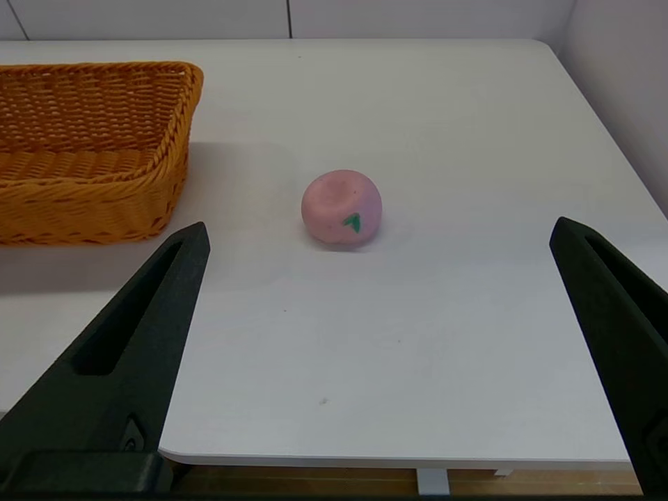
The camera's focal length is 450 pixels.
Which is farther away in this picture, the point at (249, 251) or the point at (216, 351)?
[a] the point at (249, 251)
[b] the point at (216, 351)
[a] the point at (249, 251)
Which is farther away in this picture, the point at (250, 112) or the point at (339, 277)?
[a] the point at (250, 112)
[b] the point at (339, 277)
[a] the point at (250, 112)
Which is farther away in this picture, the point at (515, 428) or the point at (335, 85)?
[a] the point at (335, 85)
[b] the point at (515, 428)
[a] the point at (335, 85)
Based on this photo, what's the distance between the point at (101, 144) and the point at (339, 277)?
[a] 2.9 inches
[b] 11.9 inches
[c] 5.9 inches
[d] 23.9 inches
[b] 11.9 inches
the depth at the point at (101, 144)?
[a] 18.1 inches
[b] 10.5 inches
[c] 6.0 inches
[a] 18.1 inches
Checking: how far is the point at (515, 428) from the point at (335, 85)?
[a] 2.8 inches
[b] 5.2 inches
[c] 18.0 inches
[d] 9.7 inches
[c] 18.0 inches
